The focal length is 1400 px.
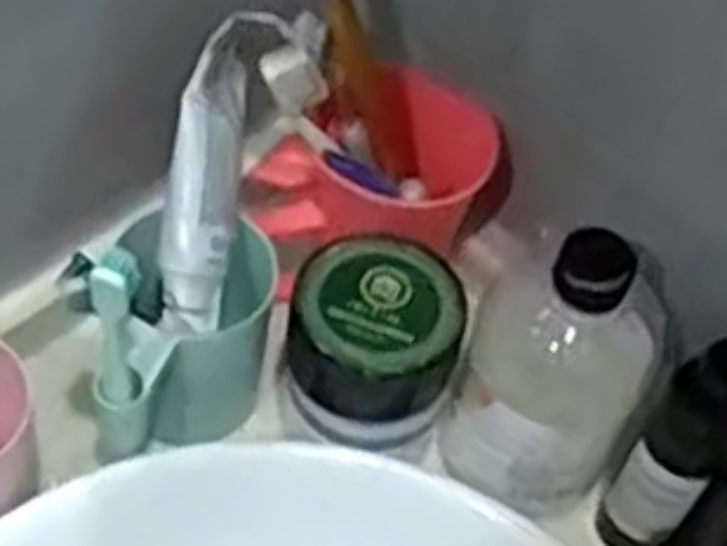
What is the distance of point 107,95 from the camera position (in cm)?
63.9

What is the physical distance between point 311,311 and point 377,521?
0.099 metres

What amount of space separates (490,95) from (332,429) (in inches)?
6.76

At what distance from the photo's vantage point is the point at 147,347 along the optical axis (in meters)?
0.594

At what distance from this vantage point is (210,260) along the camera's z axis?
2.060 feet

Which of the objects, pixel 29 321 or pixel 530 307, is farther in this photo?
pixel 29 321

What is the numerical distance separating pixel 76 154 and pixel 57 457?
0.502 ft

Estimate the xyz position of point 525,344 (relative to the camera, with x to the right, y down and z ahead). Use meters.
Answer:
(0.070, 0.032, 0.623)

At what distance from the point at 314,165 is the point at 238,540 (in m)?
0.178

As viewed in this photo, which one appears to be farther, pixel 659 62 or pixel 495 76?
pixel 495 76

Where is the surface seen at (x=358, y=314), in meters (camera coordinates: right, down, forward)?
(-0.002, 0.018, 0.613)

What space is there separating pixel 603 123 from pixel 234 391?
0.687 feet

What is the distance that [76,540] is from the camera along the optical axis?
58.4 cm

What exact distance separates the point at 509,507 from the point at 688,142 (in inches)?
7.14

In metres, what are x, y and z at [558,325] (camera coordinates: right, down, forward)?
(0.082, 0.023, 0.607)

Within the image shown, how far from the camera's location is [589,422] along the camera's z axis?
63.2 centimetres

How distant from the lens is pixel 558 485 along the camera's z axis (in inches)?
25.70

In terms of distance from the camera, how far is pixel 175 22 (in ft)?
2.085

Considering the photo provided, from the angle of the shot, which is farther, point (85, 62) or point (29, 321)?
point (29, 321)

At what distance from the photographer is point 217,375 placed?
0.660 m

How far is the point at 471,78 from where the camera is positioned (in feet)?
2.224
